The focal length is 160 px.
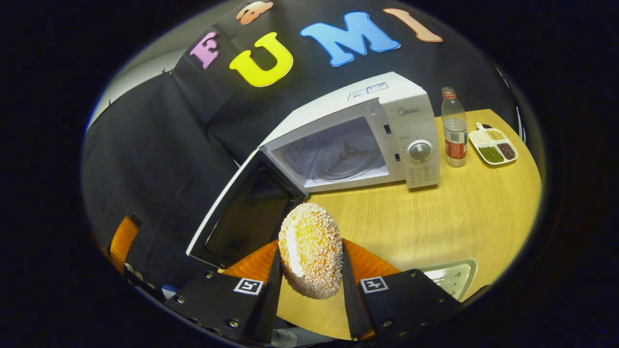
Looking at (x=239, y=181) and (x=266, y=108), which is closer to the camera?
(x=239, y=181)

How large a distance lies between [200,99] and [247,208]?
36.67 inches

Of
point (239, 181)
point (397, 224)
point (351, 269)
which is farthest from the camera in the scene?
point (239, 181)

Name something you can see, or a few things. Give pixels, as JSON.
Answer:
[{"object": "bottle", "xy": [454, 128]}]

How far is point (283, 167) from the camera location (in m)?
0.424

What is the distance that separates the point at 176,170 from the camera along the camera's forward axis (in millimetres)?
878

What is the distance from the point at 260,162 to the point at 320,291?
0.352 meters

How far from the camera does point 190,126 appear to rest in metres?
0.762

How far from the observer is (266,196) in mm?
381

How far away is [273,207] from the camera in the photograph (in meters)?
0.392

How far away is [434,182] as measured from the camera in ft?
0.870

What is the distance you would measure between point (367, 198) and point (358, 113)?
0.242m

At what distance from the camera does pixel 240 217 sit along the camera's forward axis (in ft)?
1.014

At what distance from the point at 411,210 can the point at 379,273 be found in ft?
0.903

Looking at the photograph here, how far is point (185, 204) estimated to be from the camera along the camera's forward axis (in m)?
0.922

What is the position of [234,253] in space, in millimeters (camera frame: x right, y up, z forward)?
(-164, -188, 268)

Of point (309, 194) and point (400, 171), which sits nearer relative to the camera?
point (400, 171)

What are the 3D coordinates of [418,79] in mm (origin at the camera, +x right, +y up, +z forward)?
(445, 457, 389)
